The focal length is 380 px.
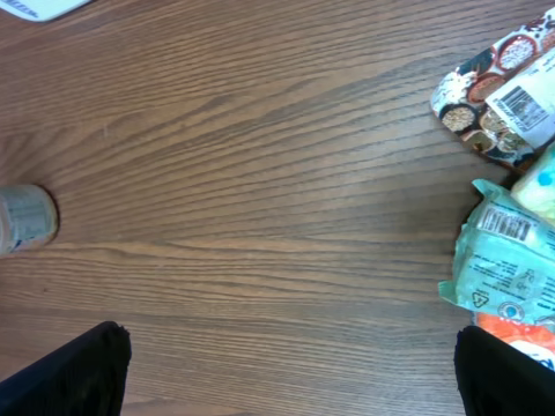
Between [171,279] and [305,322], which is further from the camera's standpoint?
[171,279]

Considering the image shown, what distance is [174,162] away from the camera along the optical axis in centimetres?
33.7

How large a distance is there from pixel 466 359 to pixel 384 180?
19.0 centimetres

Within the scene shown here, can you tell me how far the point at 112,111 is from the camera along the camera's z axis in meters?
0.357

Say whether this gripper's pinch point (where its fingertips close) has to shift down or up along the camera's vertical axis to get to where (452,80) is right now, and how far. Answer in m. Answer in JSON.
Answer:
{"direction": "up", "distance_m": 0.111}

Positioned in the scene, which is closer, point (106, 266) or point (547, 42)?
point (547, 42)

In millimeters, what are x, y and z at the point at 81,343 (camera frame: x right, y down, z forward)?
(-40, 28, 78)

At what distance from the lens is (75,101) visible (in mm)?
373

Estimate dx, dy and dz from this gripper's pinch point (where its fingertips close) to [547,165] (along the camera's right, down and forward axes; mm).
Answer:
(124, -55, 76)

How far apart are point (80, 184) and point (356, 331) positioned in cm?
30.1

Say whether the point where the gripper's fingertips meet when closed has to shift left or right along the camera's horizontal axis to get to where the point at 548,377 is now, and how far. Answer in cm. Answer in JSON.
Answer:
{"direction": "right", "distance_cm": 4.3}

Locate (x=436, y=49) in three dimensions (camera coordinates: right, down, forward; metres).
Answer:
(0.106, -0.106, 0.242)

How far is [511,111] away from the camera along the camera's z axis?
19.8 cm

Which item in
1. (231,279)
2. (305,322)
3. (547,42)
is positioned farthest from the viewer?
(231,279)

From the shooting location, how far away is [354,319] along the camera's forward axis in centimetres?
29.1

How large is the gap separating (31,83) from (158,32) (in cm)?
16.5

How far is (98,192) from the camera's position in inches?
14.88

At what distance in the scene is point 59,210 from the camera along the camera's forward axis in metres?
0.404

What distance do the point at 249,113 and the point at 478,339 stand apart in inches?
9.92

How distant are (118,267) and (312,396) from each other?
0.223 metres

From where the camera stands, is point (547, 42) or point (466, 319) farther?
point (466, 319)

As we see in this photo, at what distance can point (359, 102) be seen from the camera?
266 mm

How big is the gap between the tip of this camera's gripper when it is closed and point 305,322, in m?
0.223

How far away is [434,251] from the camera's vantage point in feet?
0.853

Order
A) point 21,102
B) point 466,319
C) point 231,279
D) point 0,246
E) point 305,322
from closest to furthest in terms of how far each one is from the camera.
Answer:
point 466,319, point 305,322, point 231,279, point 0,246, point 21,102

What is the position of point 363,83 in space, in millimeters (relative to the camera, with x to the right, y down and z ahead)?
(62, -89, 264)

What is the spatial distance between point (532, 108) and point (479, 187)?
0.172 ft
